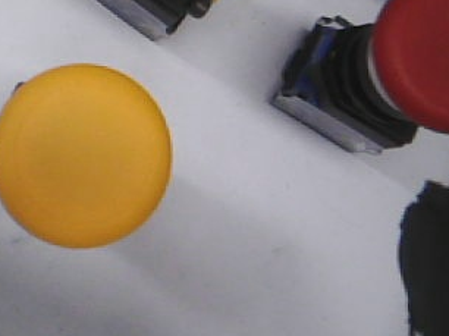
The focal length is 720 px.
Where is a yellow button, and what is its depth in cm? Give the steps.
Position in the image: (81, 137)
Edge pixels: (1, 196), (162, 115)
Size in the image = sqrt((162 - 1)^2 + (196 - 115)^2) = 180 px
Physical size: about 3.8 cm
Depth = focal length * physical size / size in the image = 720 * 3.8 / 180 = 15.2 cm
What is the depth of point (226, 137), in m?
0.23
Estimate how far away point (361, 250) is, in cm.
23.7
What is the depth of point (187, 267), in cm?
22.4
